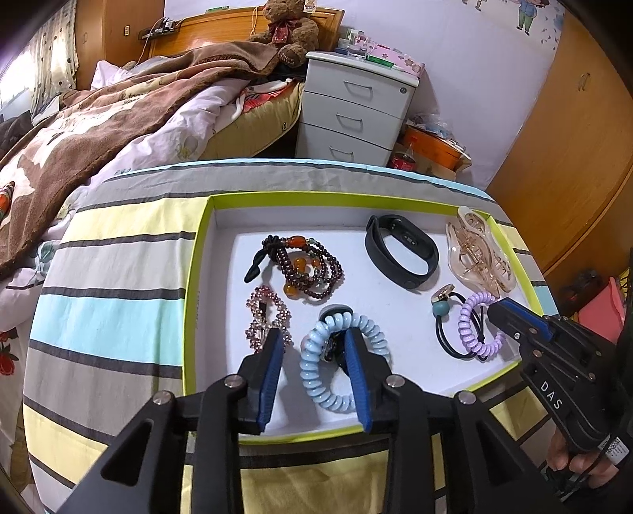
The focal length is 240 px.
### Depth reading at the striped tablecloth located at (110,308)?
12.8 centimeters

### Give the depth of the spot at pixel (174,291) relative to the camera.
14.5 centimeters

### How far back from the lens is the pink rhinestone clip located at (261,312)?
14.2 centimeters

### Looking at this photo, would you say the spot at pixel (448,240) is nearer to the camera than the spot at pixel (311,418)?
no

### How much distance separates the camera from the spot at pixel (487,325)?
16.9 centimeters

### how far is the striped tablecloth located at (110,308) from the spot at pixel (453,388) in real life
24.7 centimeters

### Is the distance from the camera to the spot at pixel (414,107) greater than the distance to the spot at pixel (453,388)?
yes

